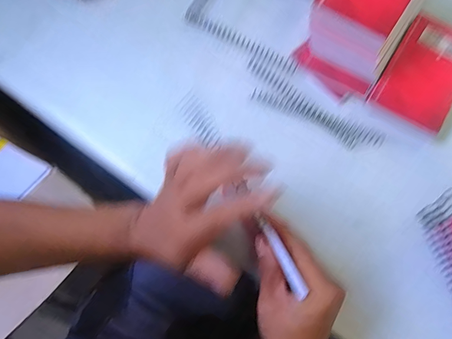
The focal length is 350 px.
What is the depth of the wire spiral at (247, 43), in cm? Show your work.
Endpoints: (185, 14), (295, 71)
True size ≈ 14.5 cm
Apparent size = sqrt((295 - 185)^2 + (71 - 14)^2) = 124 px
Distance = focal length * true size / apparent size = 350 * 14.5 / 124 = 40.9 cm
